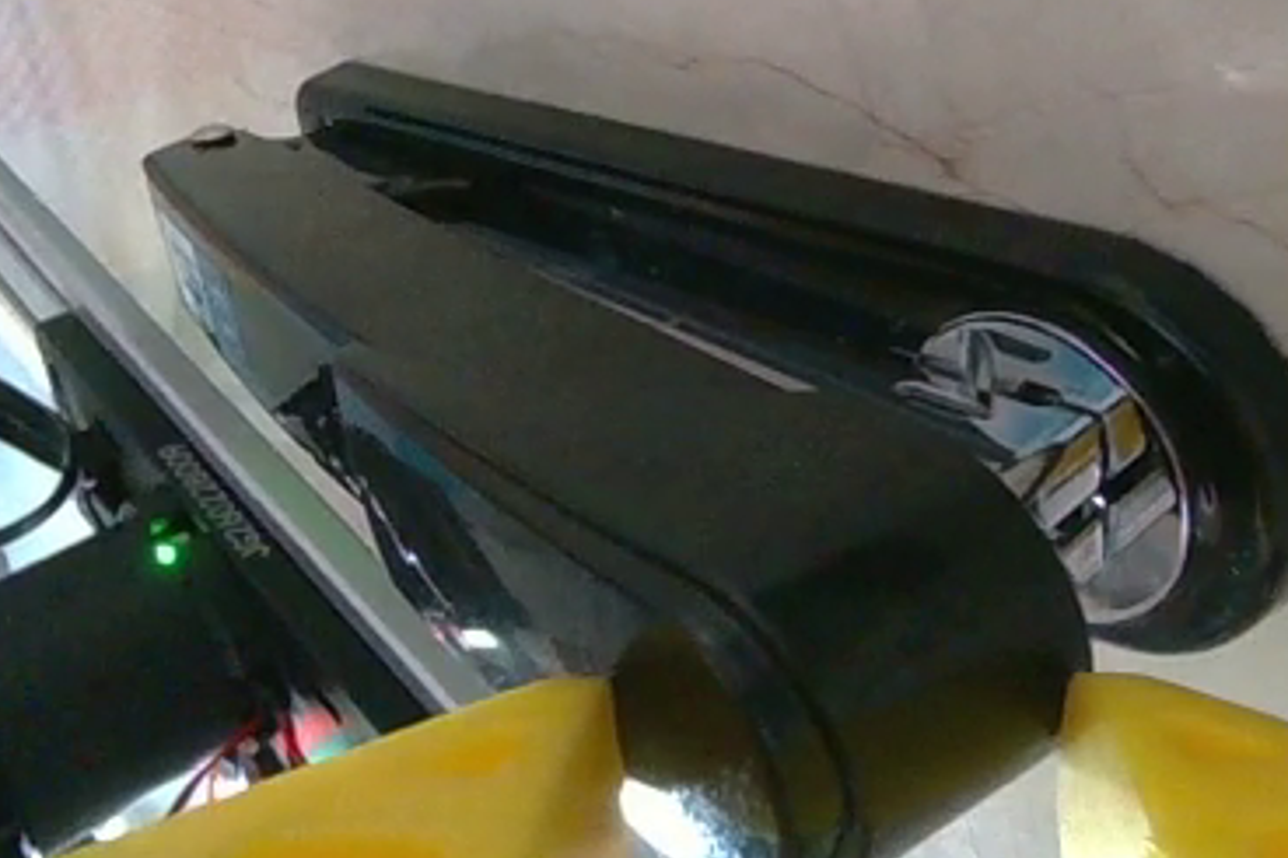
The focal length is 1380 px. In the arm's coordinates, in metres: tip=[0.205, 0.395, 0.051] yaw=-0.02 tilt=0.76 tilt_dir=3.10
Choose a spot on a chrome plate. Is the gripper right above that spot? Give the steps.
Chrome plate: at (1065, 432)
Going straight down, the gripper lands at: (842, 747)
Gap right in the image ≈ -0.003 m
Gap up in the image ≈ 0.009 m
Image right, in the arm's axes = (cos(yaw), sin(yaw)) = (cos(-0.02), sin(-0.02)) = (1.000, -0.020)
Image up, in the arm's axes = (-sin(yaw), cos(yaw)) = (0.020, 1.000)
Move = gap right × image right + gap up × image up = -0.003 × (1.000, -0.020) + 0.009 × (0.020, 1.000) = (-0.003, 0.009) m
Target = tip + move = (0.205, 0.395) + (-0.003, 0.009) = (0.202, 0.404) m
Length of the move = √((-0.003)² + 0.009²) = 0.009 m
Lined up (within 0.02 m)? 0.009 < 0.02, so yes
